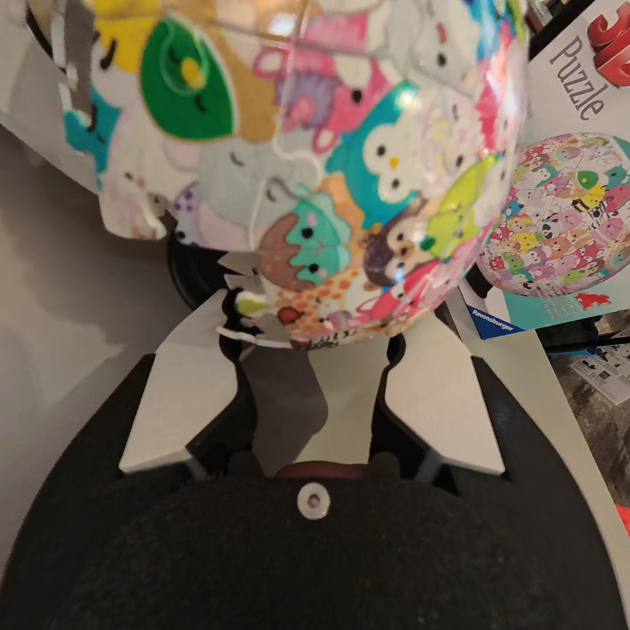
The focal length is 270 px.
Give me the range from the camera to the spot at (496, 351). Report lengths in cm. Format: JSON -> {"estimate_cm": 27.6}
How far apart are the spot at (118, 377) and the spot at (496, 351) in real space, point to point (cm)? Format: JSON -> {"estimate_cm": 31.5}
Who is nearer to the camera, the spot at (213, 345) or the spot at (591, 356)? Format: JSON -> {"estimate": "spot at (213, 345)"}
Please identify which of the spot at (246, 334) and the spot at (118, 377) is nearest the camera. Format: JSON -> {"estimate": "spot at (246, 334)"}
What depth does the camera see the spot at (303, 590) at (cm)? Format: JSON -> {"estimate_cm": 4.0}
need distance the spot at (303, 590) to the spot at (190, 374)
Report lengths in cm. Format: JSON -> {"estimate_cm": 5.8}
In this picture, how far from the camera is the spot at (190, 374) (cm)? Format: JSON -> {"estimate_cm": 7.9}
